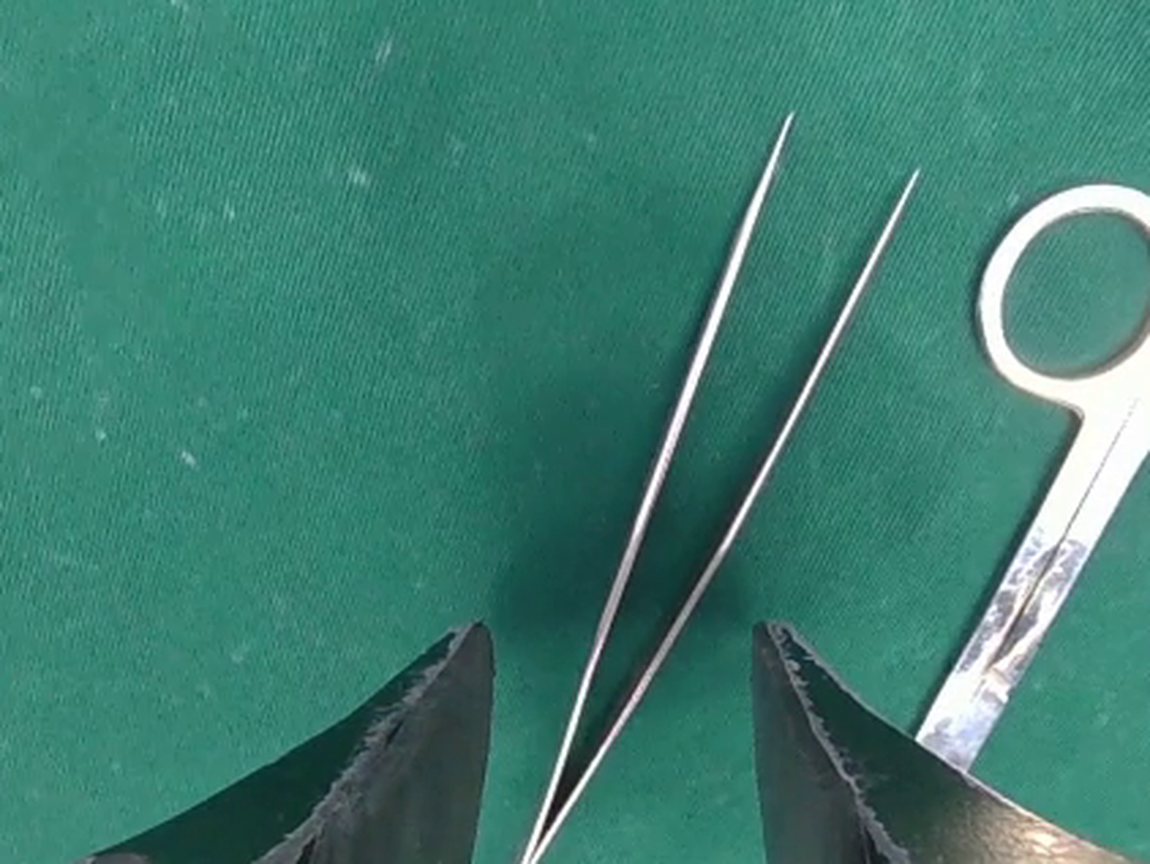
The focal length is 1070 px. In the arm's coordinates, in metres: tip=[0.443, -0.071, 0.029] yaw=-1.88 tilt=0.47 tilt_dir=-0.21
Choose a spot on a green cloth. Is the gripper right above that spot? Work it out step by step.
Green cloth: pixel (273, 173)
Going straight down, the gripper lands at: (629, 605)
Gap right in the image: about -0.045 m
Gap up in the image: about 0.061 m
Image right, in the arm's axes = (cos(yaw), sin(yaw)) = (cos(-1.88), sin(-1.88)) = (-0.304, -0.953)
Image up, in the arm's axes = (-sin(yaw), cos(yaw)) = (0.953, -0.304)
Move = gap right * image right + gap up * image up = -0.045 * (-0.304, -0.953) + 0.061 * (0.953, -0.304) = (0.072, 0.024) m
New position = tip + move = (0.443, -0.071) + (0.072, 0.024) = (0.515, -0.047) m
Length of the move = sqrt(0.072^2 + 0.024^2) = 0.076 m
Lined up (within 0.02 m)? 0.076 >= 0.02, so no
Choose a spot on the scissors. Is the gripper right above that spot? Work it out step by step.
Scissors: pixel (1129, 404)
Going straight down, the gripper lands at: (629, 605)
Gap right in the image: about 0.068 m
Gap up in the image: about 0.032 m
Image right, in the arm's axes = (cos(yaw), sin(yaw)) = (cos(-1.88), sin(-1.88)) = (-0.304, -0.953)
Image up, in the arm's axes = (-sin(yaw), cos(yaw)) = (0.953, -0.304)
Move = gap right * image right + gap up * image up = 0.068 * (-0.304, -0.953) + 0.032 * (0.953, -0.304) = (0.010, -0.075) m
New position = tip + move = (0.443, -0.071) + (0.010, -0.075) = (0.453, -0.146) m
Length of the move = sqrt(0.010^2 + (-0.075)^2) = 0.076 m
Lined up (within 0.02 m)? 0.076 >= 0.02, so no
